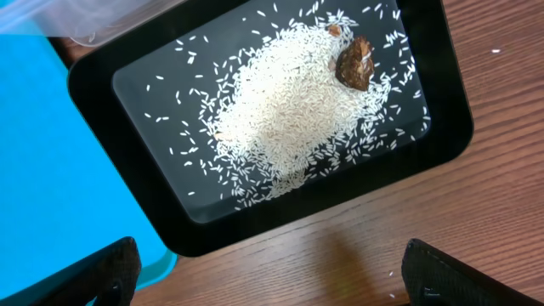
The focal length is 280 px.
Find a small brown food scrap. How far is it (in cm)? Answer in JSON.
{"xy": [354, 63], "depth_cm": 20.4}
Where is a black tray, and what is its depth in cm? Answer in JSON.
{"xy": [191, 237], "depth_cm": 26.7}
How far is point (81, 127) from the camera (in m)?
0.26
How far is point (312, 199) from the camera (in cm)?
24.7
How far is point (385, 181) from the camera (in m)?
0.23
